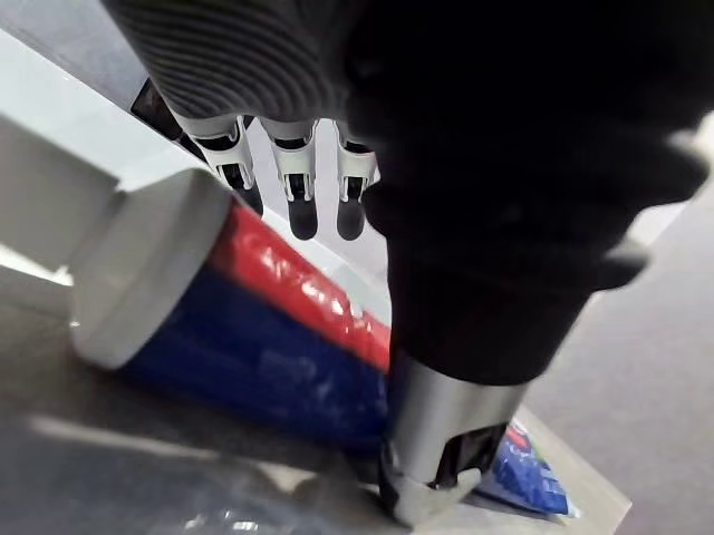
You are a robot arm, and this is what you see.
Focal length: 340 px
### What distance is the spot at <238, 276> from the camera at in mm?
Roughly 62 millimetres from the viewpoint.

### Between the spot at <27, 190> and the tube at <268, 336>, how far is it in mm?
approx 53 millimetres

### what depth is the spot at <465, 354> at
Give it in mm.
Around 63 millimetres.

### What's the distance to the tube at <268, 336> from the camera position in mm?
The tube at <268, 336> sits about 67 millimetres away.

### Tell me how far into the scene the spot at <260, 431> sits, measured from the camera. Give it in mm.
It's about 73 millimetres away.

